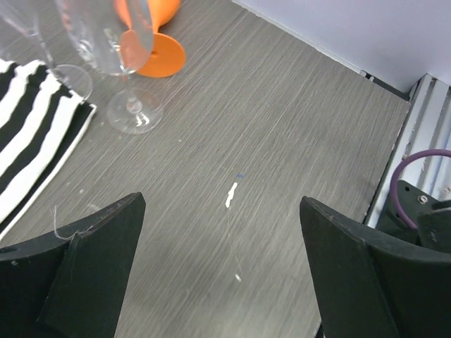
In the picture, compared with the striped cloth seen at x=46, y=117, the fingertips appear lower.
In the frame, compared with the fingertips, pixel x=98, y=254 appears lower.
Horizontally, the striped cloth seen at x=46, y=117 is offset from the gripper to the left.
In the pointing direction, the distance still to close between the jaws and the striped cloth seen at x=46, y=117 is 162 mm.
